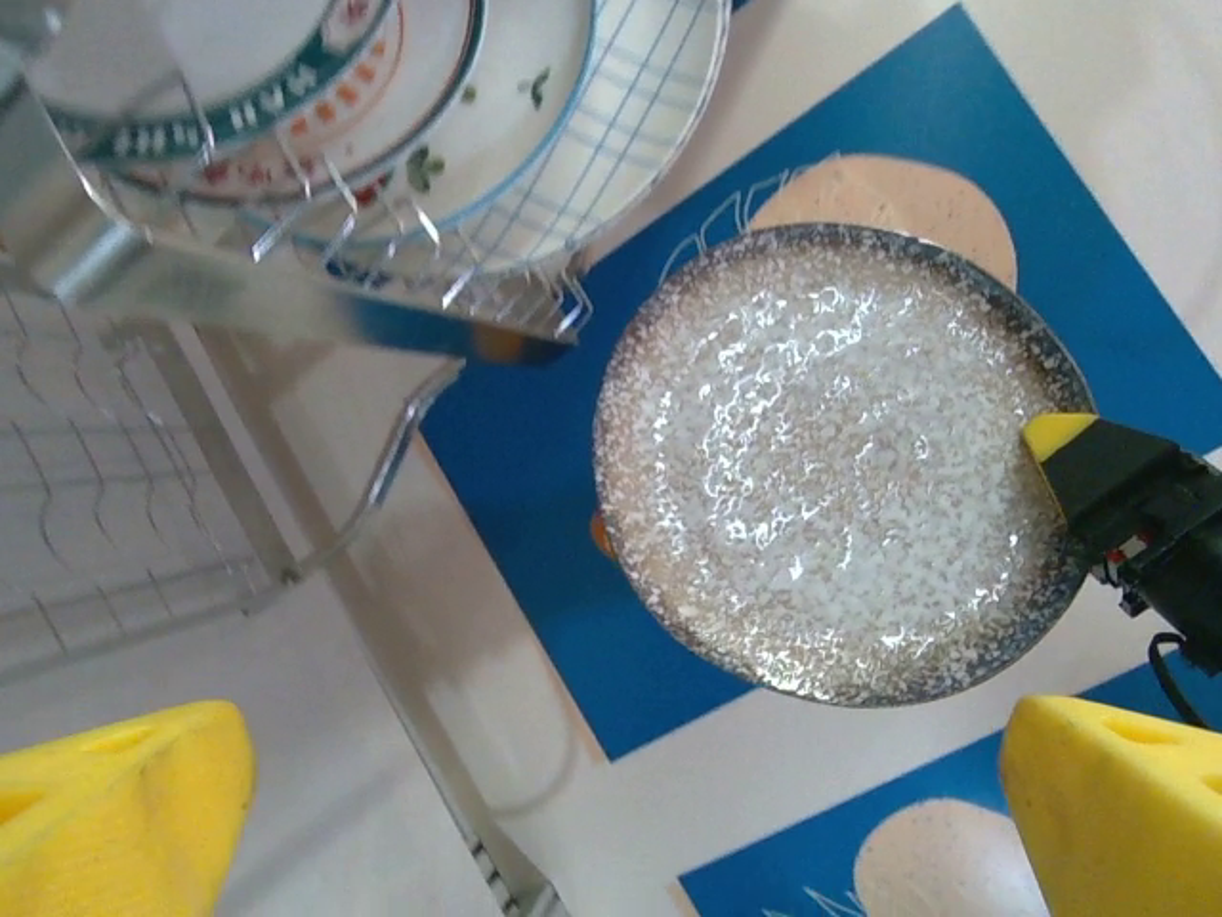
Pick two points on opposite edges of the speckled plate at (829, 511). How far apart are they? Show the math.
Real size ≈ 27.1 cm
Opposite edges: (827, 702), (854, 227)
Size in pixels = √((854 − 827)² + (702 − 227)²) = 476 px
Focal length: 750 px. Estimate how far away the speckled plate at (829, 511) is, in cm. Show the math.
Distance = focal length × real size / size in pixels = 750 × 27.1 / 476 = 42.7 cm
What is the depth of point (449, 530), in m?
0.764
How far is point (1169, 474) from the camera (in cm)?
34.9
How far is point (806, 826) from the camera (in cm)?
68.5
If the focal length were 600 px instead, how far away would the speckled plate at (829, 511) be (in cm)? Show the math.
Distance = focal length × real size / size in pixels = 600 × 27.1 / 476 = 34.2 cm
